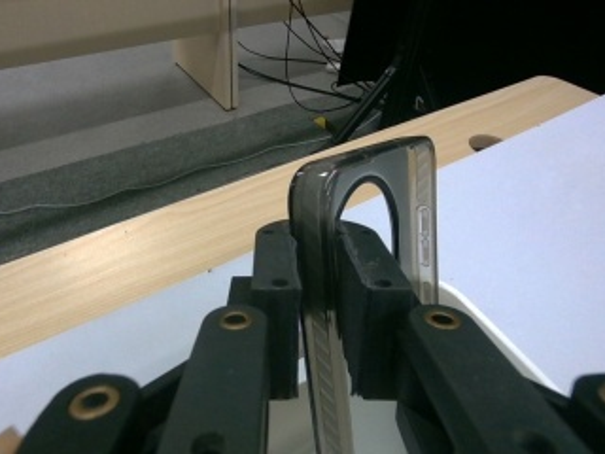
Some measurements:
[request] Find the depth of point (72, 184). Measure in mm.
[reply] Approximately 1349 millimetres.
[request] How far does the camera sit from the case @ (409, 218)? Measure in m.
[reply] Looks like 0.132 metres.
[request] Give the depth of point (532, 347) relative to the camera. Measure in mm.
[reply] Looks like 264 millimetres.
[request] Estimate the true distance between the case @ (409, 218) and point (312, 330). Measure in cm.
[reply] The distance is about 5.3 centimetres.
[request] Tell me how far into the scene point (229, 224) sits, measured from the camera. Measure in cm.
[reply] About 34.9 centimetres.
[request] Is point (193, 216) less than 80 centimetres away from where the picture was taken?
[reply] yes
